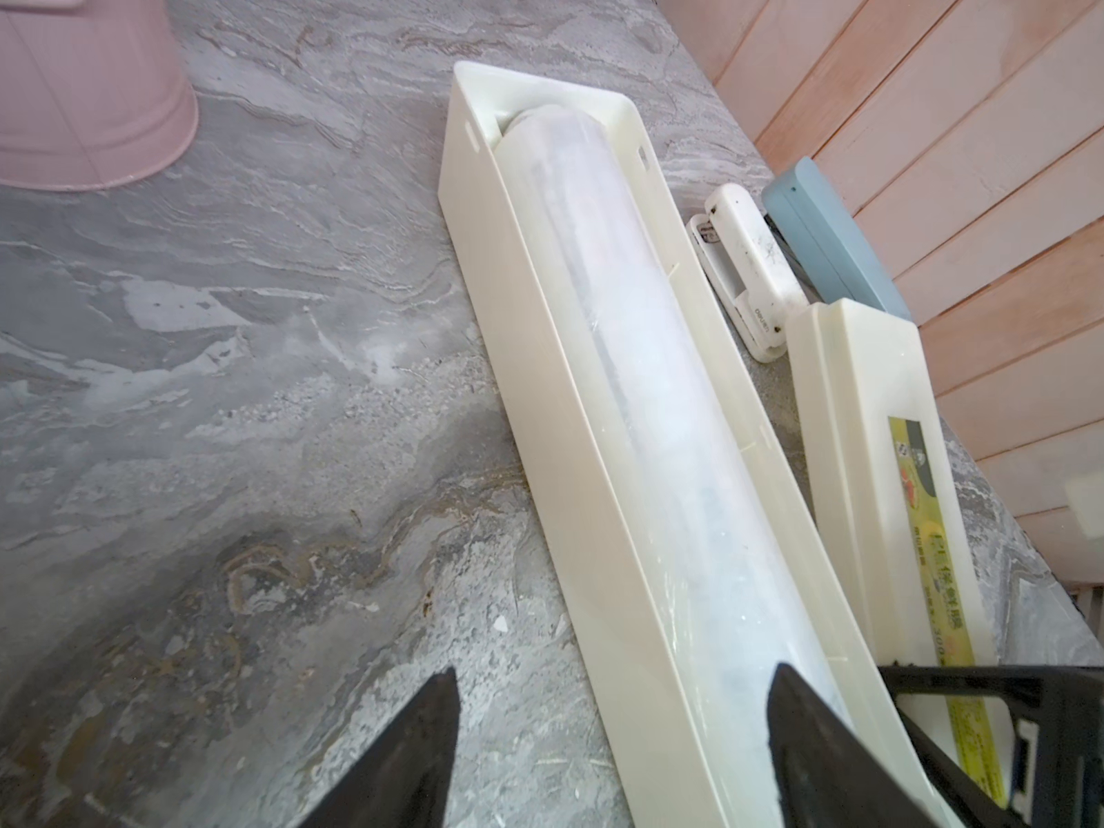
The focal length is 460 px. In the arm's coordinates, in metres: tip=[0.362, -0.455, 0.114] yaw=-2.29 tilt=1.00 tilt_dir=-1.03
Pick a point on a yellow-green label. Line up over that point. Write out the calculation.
Yellow-green label: at (971, 722)
Going straight down, the gripper lands at: (499, 679)
Offset right in the picture ≈ 0.184 m
Offset up in the picture ≈ -0.016 m
Picture right, in the arm's axes = (cos(yaw), sin(yaw)) = (cos(-2.29), sin(-2.29)) = (-0.659, -0.752)
Picture up, in the arm's axes = (-sin(yaw), cos(yaw)) = (0.752, -0.659)
Move = offset right · picture right + offset up · picture up = 0.184 · (-0.659, -0.752) + (-0.016) · (0.752, -0.659) = (-0.133, -0.128) m
Target = tip + move = (0.362, -0.455) + (-0.133, -0.128) = (0.229, -0.583) m
Distance to move = √((-0.133)² + (-0.128)²) = 0.185 m
Already lined up (within 0.02 m)? 0.185 ≥ 0.02, so no
